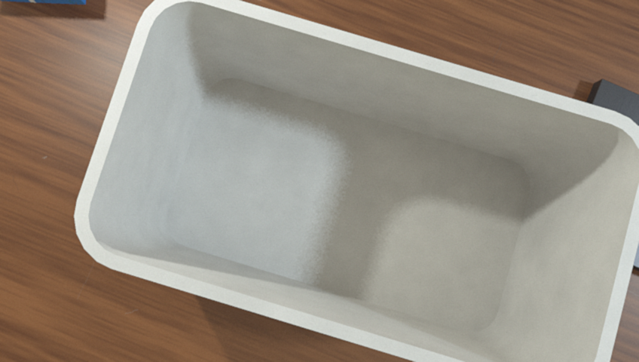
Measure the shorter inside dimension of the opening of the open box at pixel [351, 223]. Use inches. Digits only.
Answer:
6
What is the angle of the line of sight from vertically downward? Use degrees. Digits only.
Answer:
5
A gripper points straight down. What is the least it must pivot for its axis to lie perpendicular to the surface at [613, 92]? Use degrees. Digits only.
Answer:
0
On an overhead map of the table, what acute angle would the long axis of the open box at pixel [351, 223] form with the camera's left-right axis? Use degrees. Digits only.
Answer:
17
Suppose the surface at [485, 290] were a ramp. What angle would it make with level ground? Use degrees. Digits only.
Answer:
0
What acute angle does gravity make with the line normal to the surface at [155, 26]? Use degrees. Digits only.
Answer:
89
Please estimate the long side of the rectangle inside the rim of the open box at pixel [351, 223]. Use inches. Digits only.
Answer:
12
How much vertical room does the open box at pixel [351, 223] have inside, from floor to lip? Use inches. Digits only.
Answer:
6
